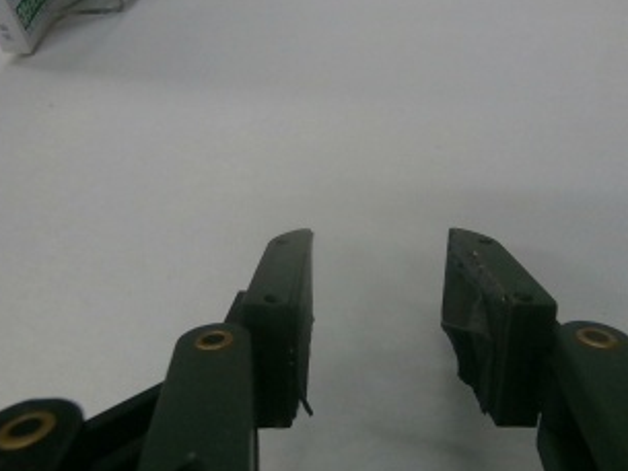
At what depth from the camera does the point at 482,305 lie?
7.8 centimetres

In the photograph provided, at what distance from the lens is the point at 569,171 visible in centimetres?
13.9

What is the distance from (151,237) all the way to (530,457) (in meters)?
0.136

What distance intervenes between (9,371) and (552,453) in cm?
15.4

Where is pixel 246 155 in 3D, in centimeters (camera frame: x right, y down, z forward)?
(-2.7, -3.2, 18.1)

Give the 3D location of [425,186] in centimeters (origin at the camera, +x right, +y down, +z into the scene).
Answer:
(3.8, -1.7, 14.9)

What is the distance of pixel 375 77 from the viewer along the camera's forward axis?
19.2cm

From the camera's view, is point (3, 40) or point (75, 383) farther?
point (3, 40)

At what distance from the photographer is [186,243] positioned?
160mm

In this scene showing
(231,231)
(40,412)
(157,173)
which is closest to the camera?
(40,412)

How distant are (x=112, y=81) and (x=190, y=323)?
0.168m

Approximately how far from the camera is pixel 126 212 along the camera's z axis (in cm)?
17.7

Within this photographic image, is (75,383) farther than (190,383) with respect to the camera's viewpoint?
Yes

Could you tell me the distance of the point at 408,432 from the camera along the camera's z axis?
105 millimetres

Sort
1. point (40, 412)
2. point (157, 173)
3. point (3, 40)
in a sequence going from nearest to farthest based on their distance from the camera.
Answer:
point (40, 412)
point (157, 173)
point (3, 40)

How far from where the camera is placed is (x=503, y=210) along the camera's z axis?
0.447ft

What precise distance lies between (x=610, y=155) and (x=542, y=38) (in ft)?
0.236

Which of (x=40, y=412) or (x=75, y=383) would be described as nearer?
(x=40, y=412)

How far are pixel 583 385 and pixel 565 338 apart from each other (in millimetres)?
10

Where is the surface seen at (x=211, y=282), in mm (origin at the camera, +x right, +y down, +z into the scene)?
(-33, 15, 147)

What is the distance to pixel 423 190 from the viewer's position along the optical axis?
0.149 metres

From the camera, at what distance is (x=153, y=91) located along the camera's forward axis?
0.228 meters

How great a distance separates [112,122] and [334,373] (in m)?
0.171
